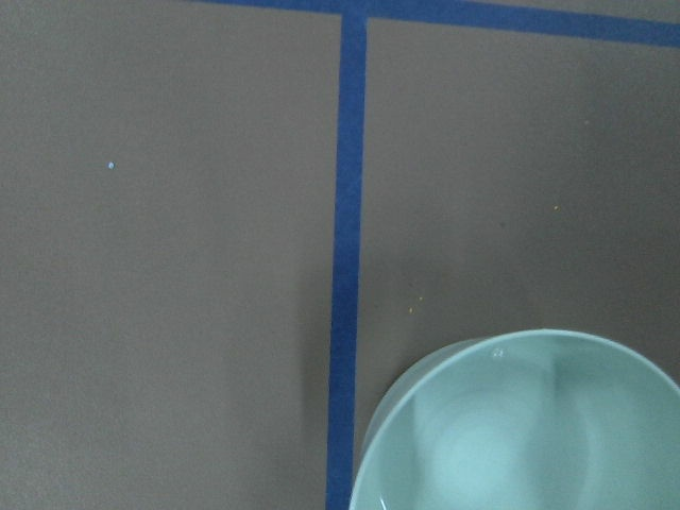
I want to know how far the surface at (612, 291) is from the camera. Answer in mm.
204 millimeters

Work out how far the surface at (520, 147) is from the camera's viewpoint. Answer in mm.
198 millimeters

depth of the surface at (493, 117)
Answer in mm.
196 millimeters

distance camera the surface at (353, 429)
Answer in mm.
193 millimeters

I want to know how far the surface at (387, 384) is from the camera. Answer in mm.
194 millimeters

